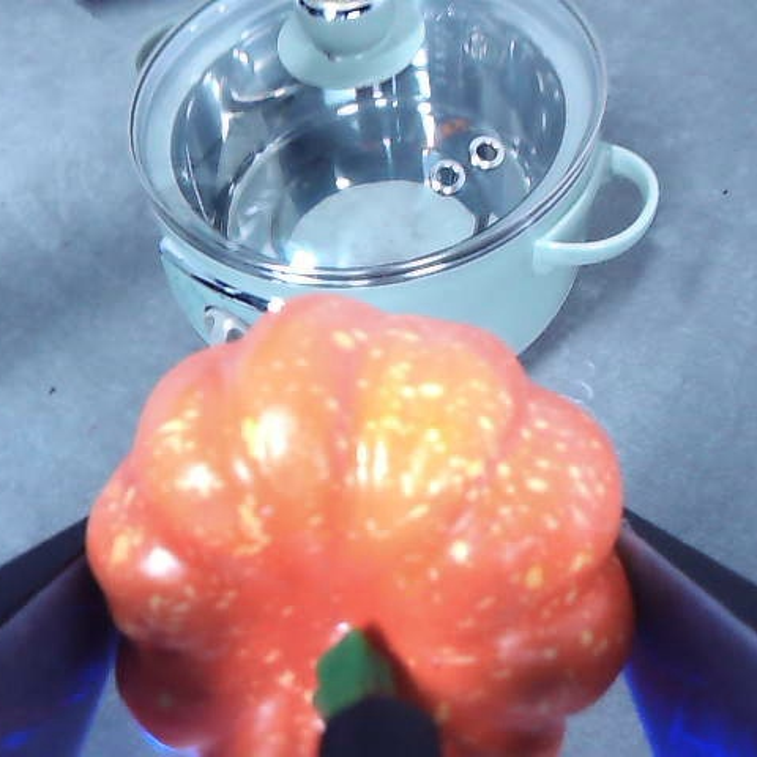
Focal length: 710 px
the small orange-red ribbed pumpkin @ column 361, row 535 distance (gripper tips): 5.5 centimetres
